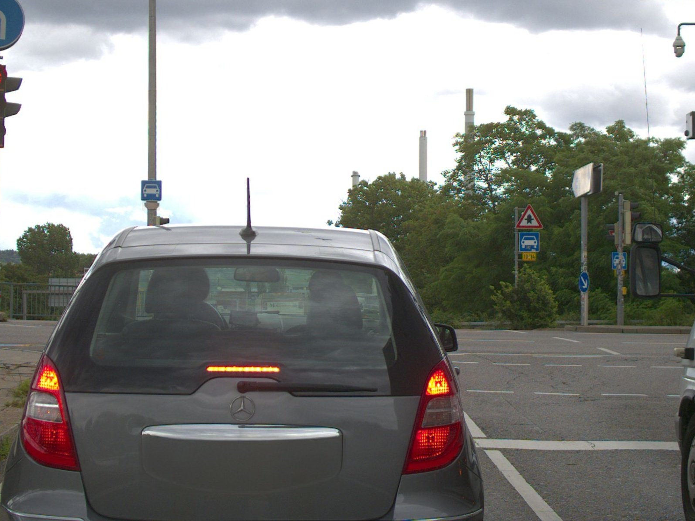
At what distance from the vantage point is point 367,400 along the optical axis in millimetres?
5075

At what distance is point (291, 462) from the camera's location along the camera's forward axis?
512 cm

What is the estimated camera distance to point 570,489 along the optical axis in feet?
31.1

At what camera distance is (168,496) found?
508 cm

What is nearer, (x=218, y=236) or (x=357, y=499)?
(x=357, y=499)

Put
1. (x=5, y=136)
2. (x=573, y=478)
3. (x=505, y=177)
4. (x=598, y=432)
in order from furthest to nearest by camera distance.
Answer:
(x=505, y=177)
(x=5, y=136)
(x=598, y=432)
(x=573, y=478)

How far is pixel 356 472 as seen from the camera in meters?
5.07

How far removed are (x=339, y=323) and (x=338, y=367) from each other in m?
0.15

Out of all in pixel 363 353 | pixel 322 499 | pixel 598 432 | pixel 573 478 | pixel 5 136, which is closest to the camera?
pixel 322 499

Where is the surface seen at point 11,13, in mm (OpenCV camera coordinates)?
(-3461, -2531, 15301)

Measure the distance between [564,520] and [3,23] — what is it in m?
9.28

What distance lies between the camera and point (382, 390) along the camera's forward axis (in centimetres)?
516

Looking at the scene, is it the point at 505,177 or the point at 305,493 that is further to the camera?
the point at 505,177

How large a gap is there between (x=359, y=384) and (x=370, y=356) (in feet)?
0.34

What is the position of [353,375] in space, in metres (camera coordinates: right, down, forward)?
(0.02, 0.42, 5.44)

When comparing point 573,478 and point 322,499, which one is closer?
point 322,499

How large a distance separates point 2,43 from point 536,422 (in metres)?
6.72

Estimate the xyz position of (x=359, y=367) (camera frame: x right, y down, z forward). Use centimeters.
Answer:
(4, 36, 510)

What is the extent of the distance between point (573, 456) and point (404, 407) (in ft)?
19.9

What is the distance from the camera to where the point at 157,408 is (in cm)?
502

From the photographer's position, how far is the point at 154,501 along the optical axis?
5.04 m

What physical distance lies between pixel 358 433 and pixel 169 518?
0.70 m

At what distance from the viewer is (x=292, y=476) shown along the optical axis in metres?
5.16
